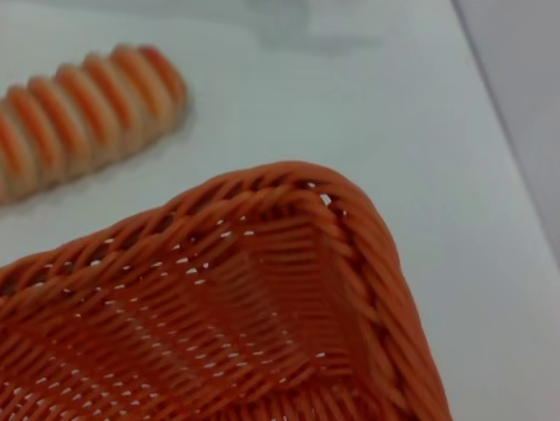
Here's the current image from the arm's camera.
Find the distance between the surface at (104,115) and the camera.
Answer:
Estimated at 40.9 cm.
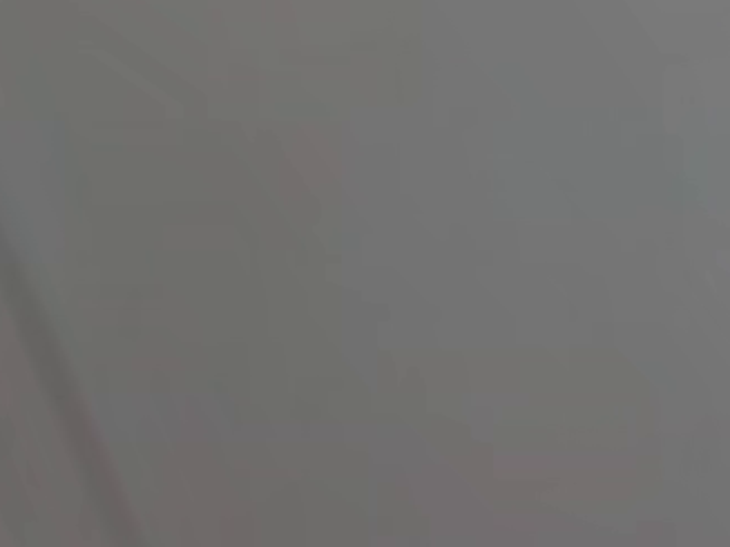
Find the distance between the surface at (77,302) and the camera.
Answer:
Estimated at 42.7 cm.
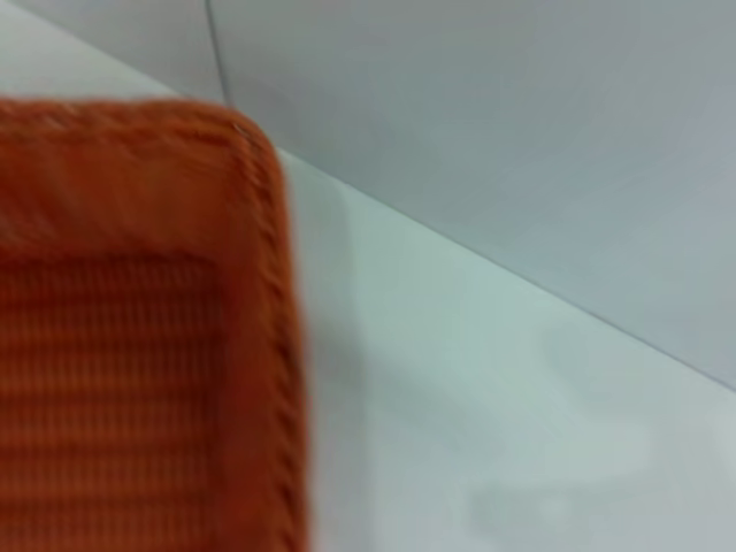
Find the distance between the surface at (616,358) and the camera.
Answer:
Estimated at 36.9 cm.
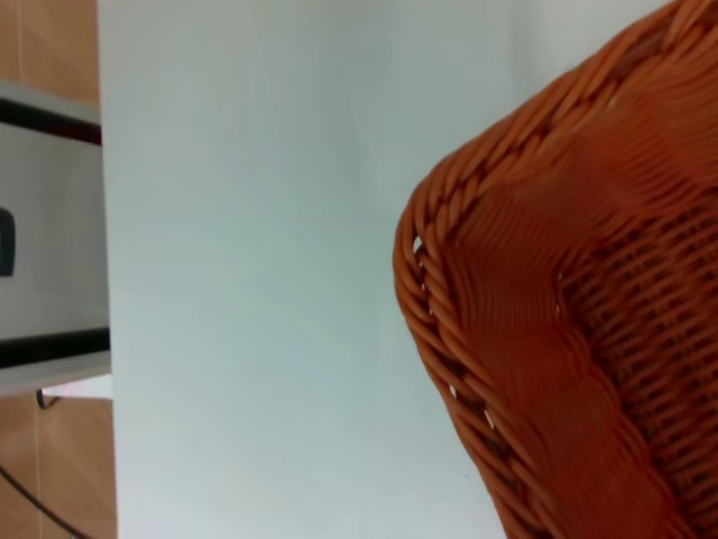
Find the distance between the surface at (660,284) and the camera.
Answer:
Estimated at 24.3 cm.
